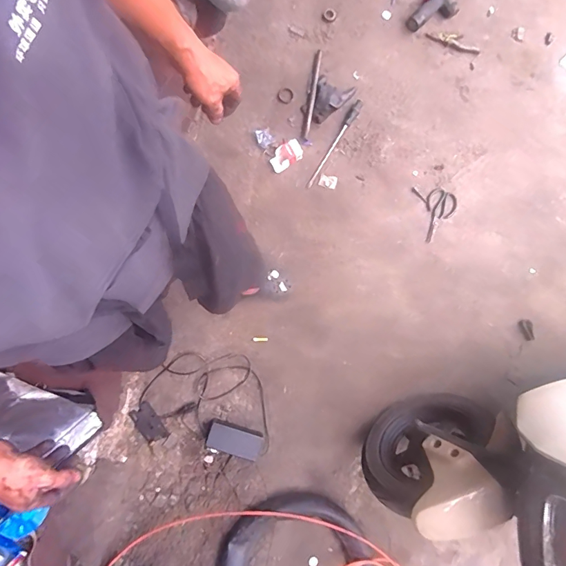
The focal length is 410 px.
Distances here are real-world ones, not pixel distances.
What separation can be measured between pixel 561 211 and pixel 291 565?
1.48 meters

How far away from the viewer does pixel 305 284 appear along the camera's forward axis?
1.36 meters

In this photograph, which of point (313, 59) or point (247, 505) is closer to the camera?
point (247, 505)

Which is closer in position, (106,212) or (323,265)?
(106,212)

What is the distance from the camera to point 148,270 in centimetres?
45.1

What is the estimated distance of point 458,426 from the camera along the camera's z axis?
1184 millimetres

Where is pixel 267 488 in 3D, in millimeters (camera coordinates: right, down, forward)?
(-49, 642, 1294)

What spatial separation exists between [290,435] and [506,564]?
81.2 centimetres

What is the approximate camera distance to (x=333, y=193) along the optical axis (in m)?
1.41

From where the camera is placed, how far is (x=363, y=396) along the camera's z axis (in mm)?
1354

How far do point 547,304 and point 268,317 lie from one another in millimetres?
948

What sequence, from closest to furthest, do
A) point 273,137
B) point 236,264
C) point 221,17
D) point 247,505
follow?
point 236,264 → point 221,17 → point 247,505 → point 273,137

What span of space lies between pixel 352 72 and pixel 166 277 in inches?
50.03

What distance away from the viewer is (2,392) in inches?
43.99

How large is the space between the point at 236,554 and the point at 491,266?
1228mm

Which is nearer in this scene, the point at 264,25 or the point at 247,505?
the point at 247,505

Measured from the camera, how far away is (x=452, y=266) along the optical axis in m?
1.40

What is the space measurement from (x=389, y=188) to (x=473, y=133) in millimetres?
369

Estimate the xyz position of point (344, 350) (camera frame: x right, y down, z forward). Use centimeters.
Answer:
(20.0, 22.2, 135.2)

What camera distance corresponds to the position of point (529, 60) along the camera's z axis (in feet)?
5.06

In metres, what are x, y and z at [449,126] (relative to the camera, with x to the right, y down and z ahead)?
(0.588, -0.551, 1.458)

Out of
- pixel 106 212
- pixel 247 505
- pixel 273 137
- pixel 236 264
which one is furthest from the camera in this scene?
pixel 273 137

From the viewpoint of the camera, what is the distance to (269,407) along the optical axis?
4.323 feet
